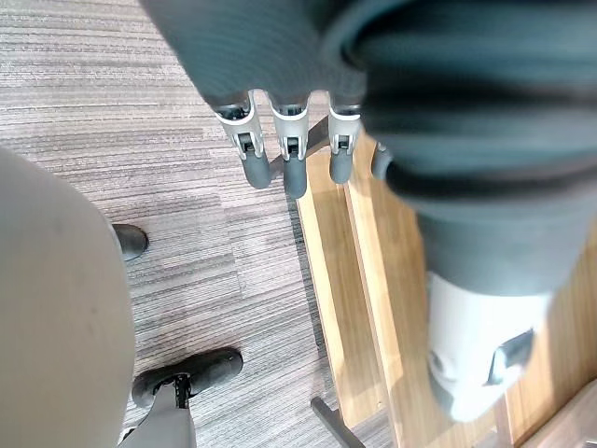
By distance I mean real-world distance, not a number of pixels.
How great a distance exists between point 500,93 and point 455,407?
109mm

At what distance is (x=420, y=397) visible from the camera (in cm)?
38.1

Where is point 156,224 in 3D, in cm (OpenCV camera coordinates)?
(-26.7, -1.3, 50.0)

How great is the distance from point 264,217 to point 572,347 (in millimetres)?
486

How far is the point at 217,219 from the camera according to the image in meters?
0.545

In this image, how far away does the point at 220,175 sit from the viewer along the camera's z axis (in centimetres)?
54.8

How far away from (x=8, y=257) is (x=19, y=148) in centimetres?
47.5

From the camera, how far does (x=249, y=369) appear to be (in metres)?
0.570

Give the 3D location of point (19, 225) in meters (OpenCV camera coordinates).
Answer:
(-0.116, -0.002, 0.113)

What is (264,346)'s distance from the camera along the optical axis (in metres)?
0.583

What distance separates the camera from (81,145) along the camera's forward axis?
1.501ft

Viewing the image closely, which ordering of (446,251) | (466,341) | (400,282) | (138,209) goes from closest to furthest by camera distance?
(446,251), (466,341), (400,282), (138,209)

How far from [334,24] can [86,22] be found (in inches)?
25.17

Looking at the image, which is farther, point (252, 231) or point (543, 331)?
point (252, 231)

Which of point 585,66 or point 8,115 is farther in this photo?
point 8,115

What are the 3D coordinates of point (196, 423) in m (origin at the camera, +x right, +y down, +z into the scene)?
(-0.206, 0.358, 0.526)

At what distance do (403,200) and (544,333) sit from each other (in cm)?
26.8

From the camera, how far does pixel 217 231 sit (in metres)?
0.544

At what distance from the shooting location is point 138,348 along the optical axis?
0.486 meters

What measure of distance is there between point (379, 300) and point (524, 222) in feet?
1.116

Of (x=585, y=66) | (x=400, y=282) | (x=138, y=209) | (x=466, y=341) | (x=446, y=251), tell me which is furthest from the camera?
(x=138, y=209)

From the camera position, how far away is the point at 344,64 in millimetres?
53

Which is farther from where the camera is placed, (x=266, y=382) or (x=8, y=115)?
(x=266, y=382)
